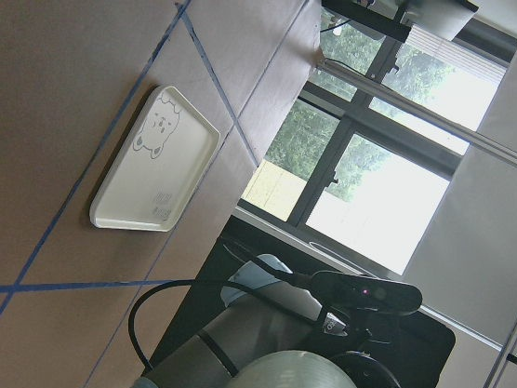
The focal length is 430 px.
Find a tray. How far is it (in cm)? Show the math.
Position in the image: (155, 172)
Edges: (126, 228), (192, 105)
Size in pixels = √((192 − 126)² + (228 − 105)²) = 140 px
Real size ≈ 22.6 cm
Depth = focal length × real size ÷ size in pixels = 430 × 22.6 ÷ 140 = 69.4 cm
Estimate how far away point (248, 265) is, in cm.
52.5
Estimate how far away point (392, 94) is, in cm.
129.2
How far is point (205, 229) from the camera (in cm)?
113.1
